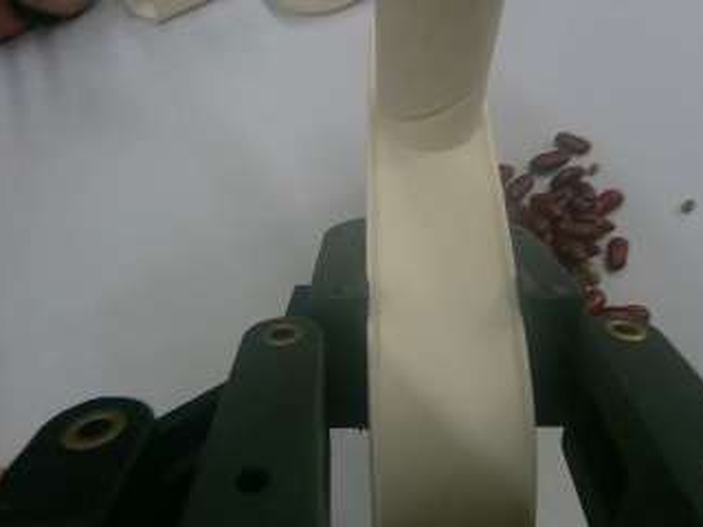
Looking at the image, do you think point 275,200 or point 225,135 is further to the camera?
point 225,135

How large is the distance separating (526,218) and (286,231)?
0.101 metres

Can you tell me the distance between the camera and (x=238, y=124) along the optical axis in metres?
0.254

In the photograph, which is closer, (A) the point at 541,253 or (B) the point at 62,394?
(A) the point at 541,253

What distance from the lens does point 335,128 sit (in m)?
0.238

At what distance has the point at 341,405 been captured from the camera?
80 millimetres

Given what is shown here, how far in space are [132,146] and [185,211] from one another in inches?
2.48

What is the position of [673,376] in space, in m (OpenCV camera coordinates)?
(0.042, 0.015, 0.059)

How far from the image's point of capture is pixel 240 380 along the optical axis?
65mm

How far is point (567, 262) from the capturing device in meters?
0.174

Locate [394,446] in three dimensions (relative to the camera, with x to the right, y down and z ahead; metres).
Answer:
(0.006, 0.027, 0.070)

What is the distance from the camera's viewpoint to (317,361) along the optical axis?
0.068m

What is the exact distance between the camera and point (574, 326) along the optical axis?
0.247ft

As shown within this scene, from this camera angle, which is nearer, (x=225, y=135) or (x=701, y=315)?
(x=701, y=315)

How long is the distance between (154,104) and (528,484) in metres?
0.277

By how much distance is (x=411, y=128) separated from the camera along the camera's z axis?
0.095 meters

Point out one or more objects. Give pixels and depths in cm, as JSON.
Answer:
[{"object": "hand brush", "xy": [447, 363], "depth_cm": 7.5}]

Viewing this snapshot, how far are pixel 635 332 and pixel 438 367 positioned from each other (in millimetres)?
31
